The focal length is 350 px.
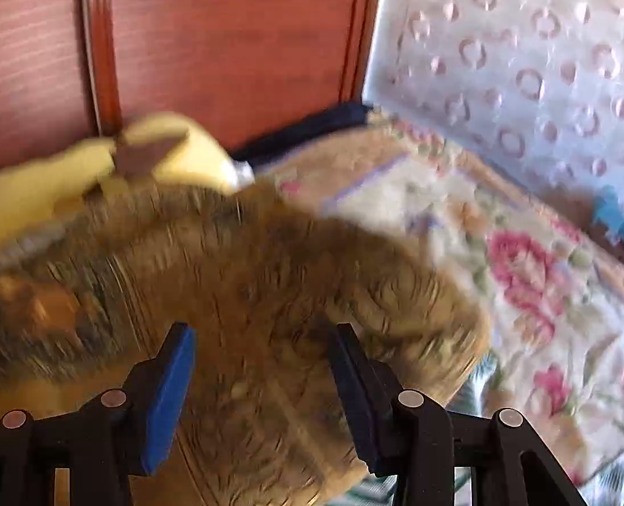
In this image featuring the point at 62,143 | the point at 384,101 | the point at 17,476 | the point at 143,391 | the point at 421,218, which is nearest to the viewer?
the point at 17,476

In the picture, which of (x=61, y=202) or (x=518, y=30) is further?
(x=518, y=30)

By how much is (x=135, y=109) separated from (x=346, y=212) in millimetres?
411

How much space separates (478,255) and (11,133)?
0.872 metres

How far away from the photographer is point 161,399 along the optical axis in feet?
0.237

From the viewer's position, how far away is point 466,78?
1406mm

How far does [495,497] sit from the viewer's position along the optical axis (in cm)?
5.1

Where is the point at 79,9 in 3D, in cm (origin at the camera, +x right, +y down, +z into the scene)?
(-32.9, -36.6, 34.1)

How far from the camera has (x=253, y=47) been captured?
0.613 metres

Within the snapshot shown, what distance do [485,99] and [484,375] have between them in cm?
140.5

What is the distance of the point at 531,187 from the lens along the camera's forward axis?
4.607 ft

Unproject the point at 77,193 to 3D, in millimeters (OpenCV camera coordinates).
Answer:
(-225, -58, 284)

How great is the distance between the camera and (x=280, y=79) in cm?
71.7

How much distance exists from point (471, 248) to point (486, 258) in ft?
0.130

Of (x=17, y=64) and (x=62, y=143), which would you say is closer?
(x=17, y=64)

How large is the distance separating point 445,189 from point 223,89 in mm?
557

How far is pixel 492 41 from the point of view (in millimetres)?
1224

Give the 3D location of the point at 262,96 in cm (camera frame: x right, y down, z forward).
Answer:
(-9.9, -34.1, 70.7)

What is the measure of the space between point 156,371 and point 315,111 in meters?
0.881

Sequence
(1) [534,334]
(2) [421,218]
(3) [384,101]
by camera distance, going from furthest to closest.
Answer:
(3) [384,101] → (2) [421,218] → (1) [534,334]

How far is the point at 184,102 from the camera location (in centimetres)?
57.2

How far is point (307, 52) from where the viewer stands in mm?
731
